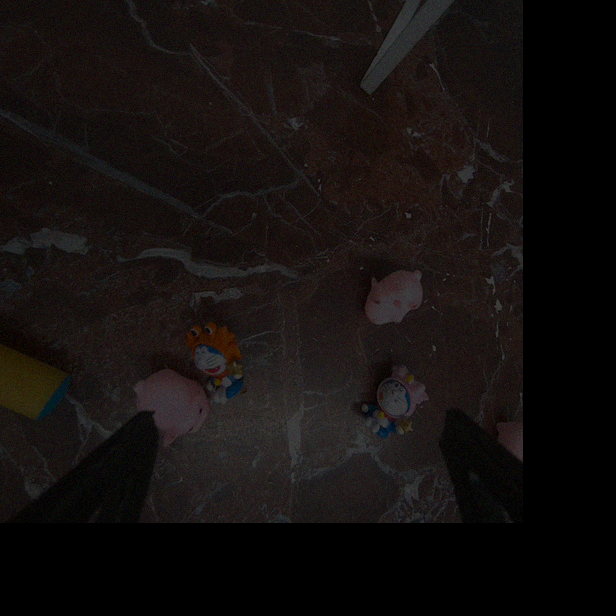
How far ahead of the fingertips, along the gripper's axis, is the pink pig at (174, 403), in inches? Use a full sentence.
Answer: Along the gripper's pointing direction, the pink pig at (174, 403) lies ahead of the fingertips by 2.5 inches.
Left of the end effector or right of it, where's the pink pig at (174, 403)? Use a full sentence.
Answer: For alignment with the pink pig at (174, 403), the direction of travel is left.
